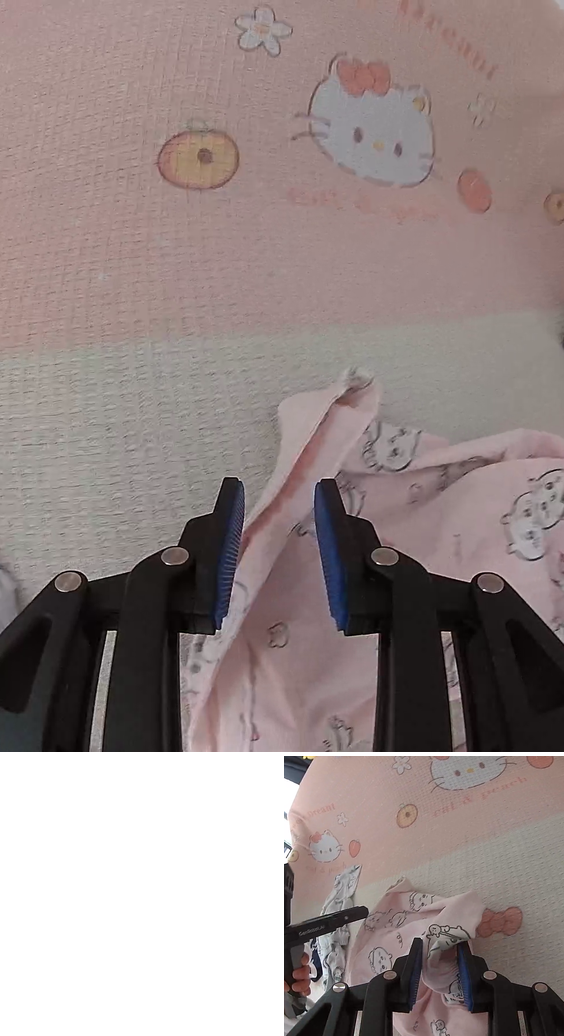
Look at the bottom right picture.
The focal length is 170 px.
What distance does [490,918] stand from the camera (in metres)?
0.20

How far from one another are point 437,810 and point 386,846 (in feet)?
0.56

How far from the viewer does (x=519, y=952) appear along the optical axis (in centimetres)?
15.6

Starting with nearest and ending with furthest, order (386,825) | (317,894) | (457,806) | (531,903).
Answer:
1. (531,903)
2. (457,806)
3. (386,825)
4. (317,894)

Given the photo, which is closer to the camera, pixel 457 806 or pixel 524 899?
pixel 524 899

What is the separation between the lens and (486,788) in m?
0.27

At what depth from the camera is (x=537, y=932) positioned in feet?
0.49

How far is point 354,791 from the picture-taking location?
1.326ft

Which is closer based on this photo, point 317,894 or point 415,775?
point 415,775

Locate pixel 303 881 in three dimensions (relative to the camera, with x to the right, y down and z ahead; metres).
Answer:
(-0.498, -0.056, 0.563)

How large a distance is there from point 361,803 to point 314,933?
15.71 inches

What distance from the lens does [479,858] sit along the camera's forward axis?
0.789 feet

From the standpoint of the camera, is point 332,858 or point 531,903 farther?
point 332,858

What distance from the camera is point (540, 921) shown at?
0.15 meters

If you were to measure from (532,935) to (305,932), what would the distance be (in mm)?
273

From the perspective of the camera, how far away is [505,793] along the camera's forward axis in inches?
9.57

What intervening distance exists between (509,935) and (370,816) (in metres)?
0.46

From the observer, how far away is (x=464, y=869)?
9.90 inches

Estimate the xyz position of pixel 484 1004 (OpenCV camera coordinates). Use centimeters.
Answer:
(2.6, 5.0, 6.2)

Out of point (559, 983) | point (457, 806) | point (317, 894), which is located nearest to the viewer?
point (559, 983)

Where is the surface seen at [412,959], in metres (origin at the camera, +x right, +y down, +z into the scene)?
(-0.007, 0.038, 0.095)

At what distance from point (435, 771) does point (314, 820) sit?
500 mm

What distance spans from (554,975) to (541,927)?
5.5cm
